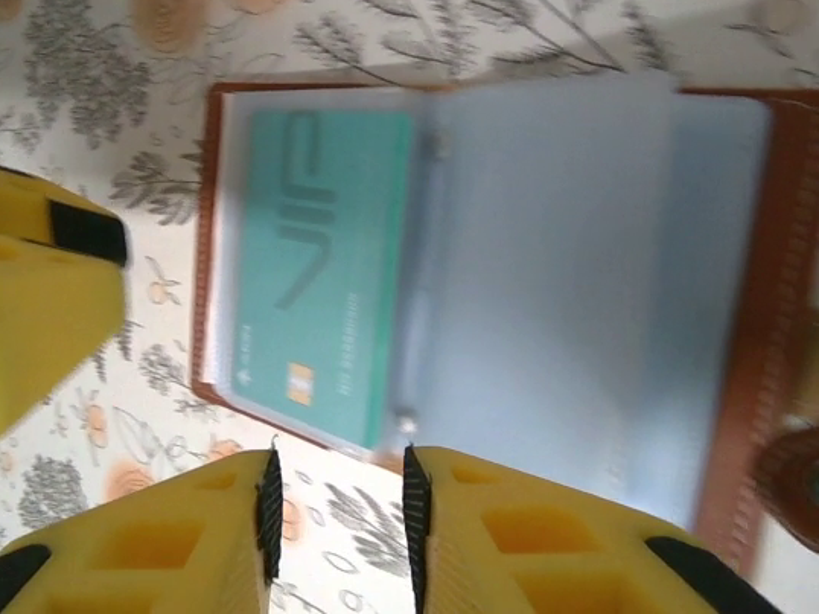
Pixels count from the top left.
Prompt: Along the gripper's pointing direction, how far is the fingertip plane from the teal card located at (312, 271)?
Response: 3.0 inches.

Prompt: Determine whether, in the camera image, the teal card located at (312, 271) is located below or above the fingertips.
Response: Above.

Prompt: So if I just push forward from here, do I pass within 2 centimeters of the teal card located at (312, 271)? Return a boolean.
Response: True

